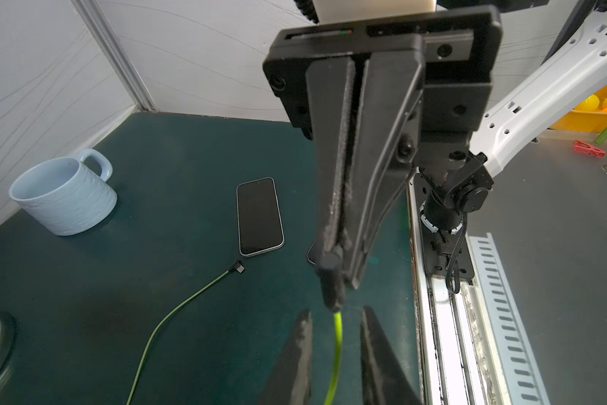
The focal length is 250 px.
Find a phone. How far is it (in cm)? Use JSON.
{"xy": [259, 217], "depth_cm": 43.6}
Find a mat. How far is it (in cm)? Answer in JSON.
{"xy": [159, 155], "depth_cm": 54.9}
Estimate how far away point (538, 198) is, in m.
0.459
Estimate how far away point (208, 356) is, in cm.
30.5
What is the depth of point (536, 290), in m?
0.352
